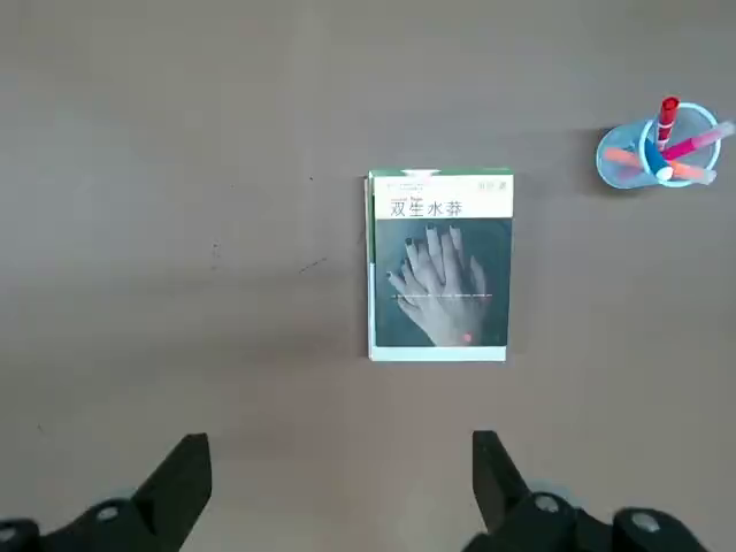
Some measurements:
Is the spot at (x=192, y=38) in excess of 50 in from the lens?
no
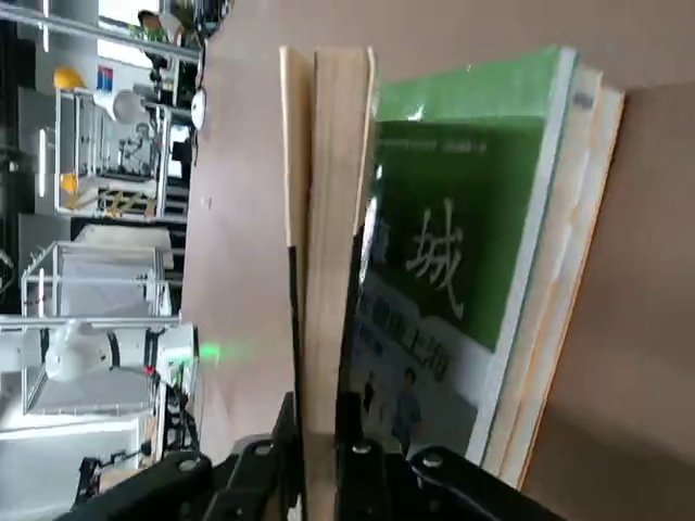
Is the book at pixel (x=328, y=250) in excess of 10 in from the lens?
no
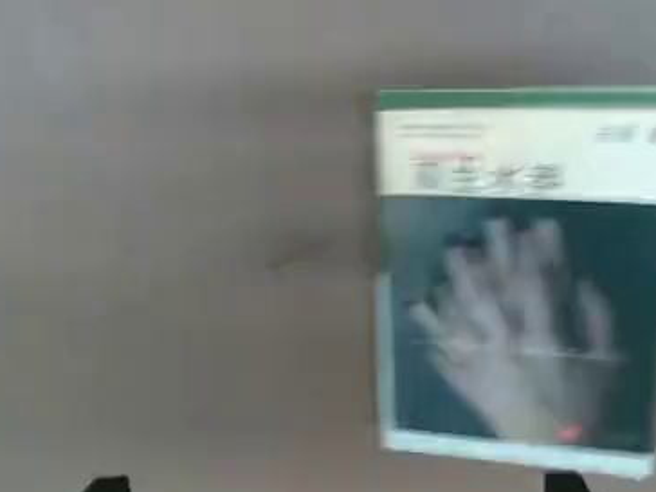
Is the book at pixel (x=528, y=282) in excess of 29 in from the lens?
no
